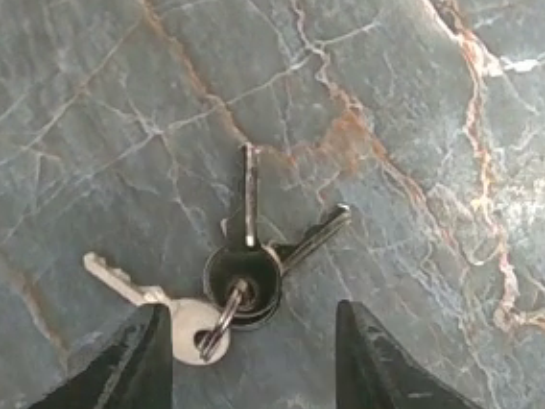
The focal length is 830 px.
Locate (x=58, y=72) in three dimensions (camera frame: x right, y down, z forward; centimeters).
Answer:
(-4.0, -2.5, 15.4)

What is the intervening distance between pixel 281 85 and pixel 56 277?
5.8cm

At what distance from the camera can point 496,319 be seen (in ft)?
0.521

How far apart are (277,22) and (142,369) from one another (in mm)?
69

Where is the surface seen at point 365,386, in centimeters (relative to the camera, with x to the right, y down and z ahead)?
(1.2, 2.3, 10.4)

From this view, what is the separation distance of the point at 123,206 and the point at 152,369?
47mm

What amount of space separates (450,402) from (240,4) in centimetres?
8.2

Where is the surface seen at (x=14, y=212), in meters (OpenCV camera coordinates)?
(-0.050, 0.002, 0.161)

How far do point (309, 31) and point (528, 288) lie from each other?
0.063 m

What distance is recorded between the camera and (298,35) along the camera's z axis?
0.149m

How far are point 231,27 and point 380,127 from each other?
0.107 ft

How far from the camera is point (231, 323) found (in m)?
0.162

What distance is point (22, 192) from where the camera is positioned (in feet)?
0.524

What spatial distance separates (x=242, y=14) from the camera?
149mm

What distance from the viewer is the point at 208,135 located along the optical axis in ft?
0.507

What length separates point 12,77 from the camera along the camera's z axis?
6.10 inches

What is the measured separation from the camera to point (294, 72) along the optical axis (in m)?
0.151

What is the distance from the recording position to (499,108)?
15.0cm
